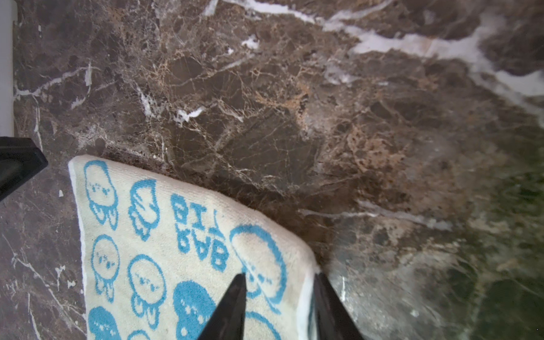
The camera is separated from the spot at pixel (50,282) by 29 cm.
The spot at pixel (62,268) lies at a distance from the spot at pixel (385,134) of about 40 cm.
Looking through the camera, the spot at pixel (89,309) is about 24 cm away.
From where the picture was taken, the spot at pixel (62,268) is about 28 cm away.
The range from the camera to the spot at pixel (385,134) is 11 cm.
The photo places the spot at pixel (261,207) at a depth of 15 cm.
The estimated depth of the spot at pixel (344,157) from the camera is 12 cm.
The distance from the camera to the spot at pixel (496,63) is 9 cm.
